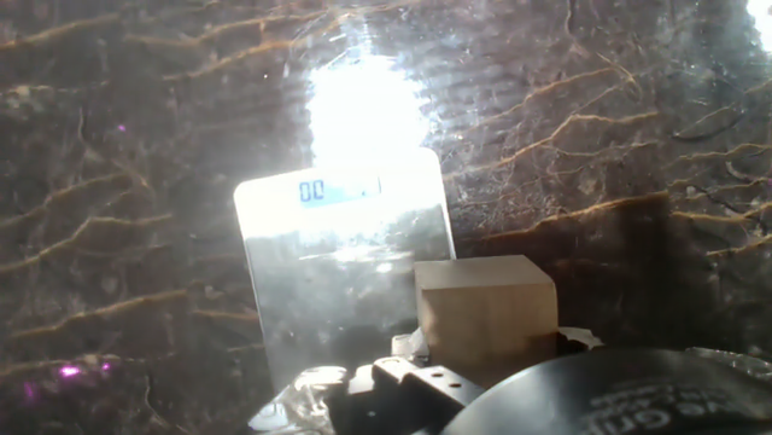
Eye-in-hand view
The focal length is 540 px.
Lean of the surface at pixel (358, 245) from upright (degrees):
87
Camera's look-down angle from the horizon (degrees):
86
